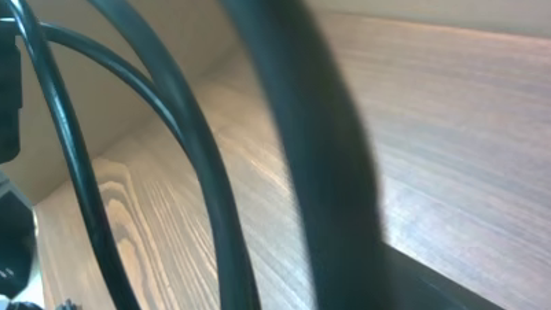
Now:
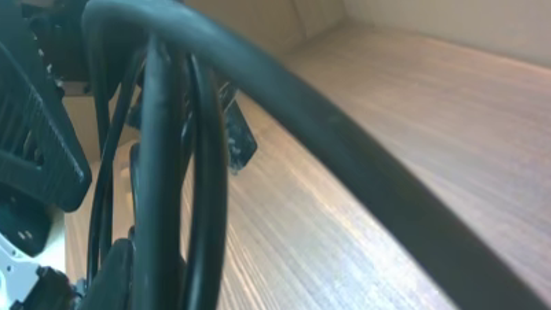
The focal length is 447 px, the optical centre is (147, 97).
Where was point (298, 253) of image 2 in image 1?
[267, 241]
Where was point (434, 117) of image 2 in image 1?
[376, 89]
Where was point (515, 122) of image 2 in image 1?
[447, 83]
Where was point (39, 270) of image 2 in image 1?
[9, 308]
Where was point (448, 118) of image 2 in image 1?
[388, 89]
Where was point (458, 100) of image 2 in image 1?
[395, 70]
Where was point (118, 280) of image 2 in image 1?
on the gripper
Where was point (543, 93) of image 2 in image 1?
[467, 53]
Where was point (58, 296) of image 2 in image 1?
out of view
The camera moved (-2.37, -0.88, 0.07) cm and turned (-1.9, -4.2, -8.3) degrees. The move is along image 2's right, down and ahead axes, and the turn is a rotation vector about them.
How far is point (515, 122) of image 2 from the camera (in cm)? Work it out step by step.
Match in image 1: (447, 83)
Lens distortion: too large to triangulate
Estimated depth: about 57.7 cm
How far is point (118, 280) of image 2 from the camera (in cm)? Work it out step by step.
Match in image 1: it moves with the camera, so can't triangulate
Estimated depth: about 7.1 cm
